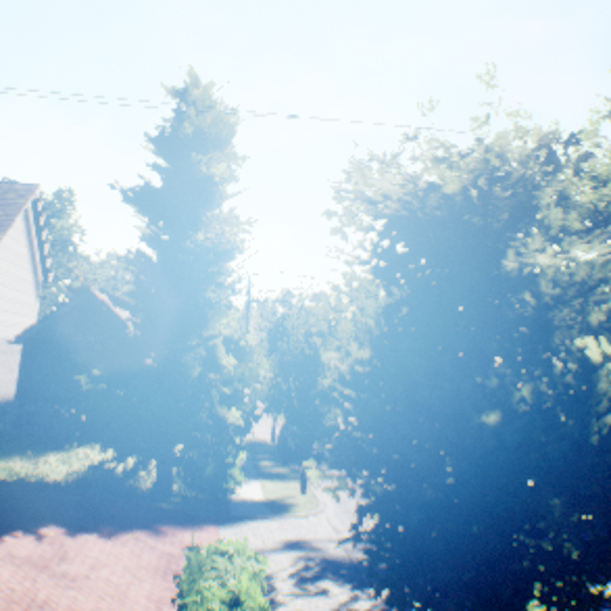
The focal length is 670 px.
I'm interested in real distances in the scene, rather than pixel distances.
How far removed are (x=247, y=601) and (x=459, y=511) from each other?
3.59m

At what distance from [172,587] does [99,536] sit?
126 inches

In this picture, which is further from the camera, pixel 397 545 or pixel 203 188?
pixel 203 188

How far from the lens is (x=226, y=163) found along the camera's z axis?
22.4 meters

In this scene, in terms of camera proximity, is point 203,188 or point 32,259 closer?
point 203,188

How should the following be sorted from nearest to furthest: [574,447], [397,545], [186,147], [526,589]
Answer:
[574,447]
[526,589]
[397,545]
[186,147]

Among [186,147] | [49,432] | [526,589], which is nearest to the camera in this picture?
[526,589]

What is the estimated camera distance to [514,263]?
23.6ft

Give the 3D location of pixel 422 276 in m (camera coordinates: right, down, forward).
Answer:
(1.13, -0.35, 6.87)

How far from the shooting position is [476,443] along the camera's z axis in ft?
21.4

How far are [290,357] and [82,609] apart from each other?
14.3 metres

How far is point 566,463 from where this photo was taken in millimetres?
5982

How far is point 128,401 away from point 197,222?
6.21 meters

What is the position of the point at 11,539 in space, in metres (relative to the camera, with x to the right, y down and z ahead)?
(-6.61, 5.03, 15.47)

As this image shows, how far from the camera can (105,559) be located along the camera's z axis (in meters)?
15.5

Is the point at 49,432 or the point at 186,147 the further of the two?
the point at 49,432

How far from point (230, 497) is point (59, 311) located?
10.3 m

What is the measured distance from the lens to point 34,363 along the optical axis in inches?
1092

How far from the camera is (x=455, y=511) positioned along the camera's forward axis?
714cm

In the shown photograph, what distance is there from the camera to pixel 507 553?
670 cm

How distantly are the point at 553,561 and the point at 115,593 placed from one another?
971 centimetres

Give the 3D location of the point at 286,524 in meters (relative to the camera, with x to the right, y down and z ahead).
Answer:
(-0.70, 6.19, 21.24)

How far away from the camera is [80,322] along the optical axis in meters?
28.1
